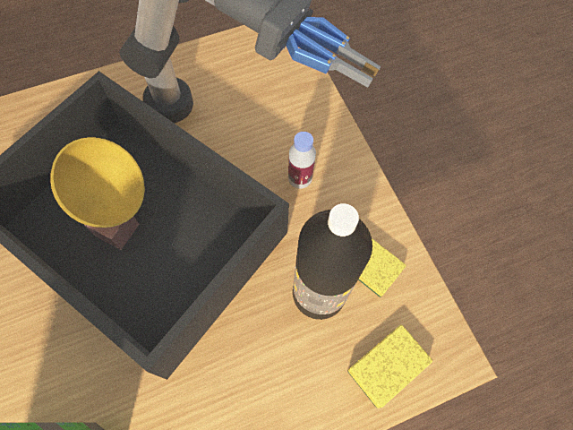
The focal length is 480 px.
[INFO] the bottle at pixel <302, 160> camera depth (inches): 30.1
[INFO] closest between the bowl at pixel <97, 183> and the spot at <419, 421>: bowl at pixel <97, 183>
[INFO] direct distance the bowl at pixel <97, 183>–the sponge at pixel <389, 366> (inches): 21.1
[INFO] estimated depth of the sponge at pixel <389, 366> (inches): 27.6
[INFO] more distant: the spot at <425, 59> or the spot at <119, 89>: spot at <425, 59>
